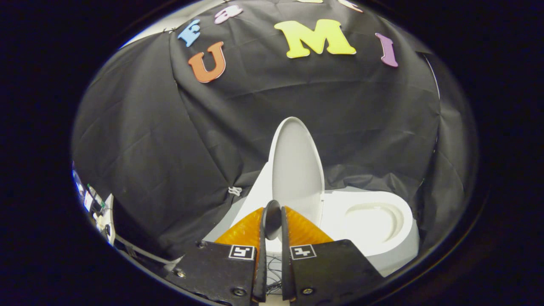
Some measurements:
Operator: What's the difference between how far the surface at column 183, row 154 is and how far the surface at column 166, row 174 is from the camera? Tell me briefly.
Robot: By about 0.130 metres.
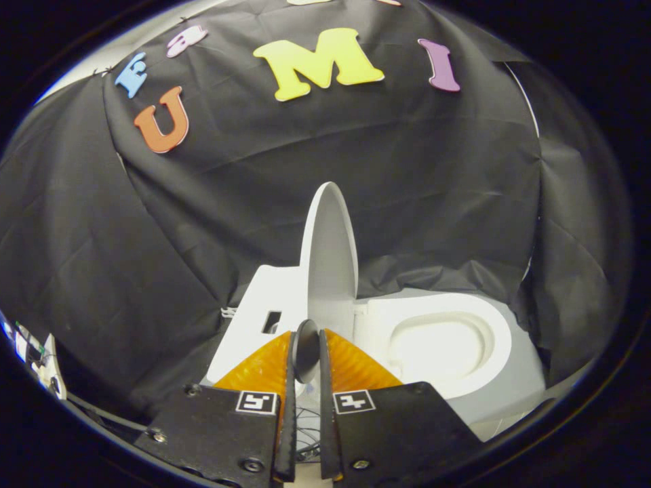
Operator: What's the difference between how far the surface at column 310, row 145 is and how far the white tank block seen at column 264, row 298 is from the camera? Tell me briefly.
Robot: By about 0.273 metres.
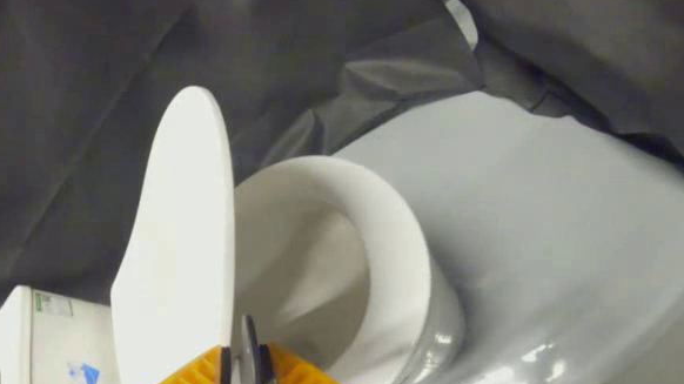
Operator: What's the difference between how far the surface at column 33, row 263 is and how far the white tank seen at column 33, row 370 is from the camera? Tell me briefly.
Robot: By about 0.532 metres.
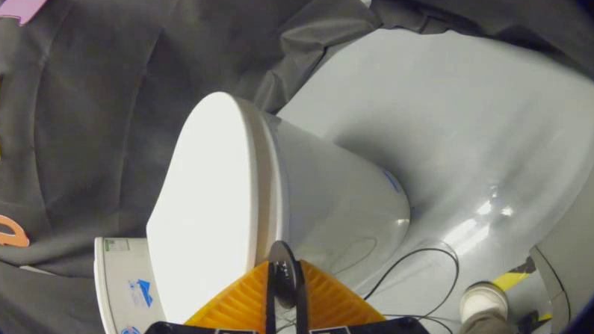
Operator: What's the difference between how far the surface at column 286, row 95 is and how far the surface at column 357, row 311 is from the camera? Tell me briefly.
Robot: By about 0.870 metres.
